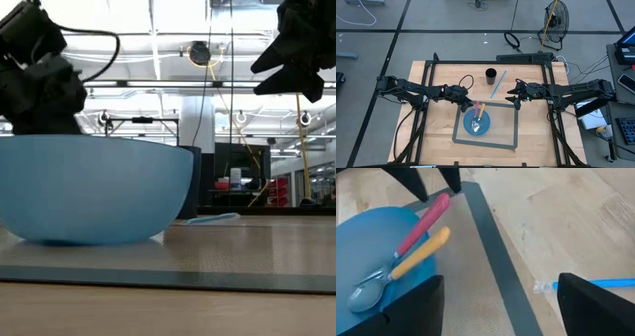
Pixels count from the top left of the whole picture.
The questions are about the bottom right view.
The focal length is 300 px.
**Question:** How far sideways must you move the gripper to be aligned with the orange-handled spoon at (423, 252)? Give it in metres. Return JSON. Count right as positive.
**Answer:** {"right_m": -0.058}

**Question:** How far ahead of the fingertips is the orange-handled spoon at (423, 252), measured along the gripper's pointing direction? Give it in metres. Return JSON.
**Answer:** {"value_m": 0.165}

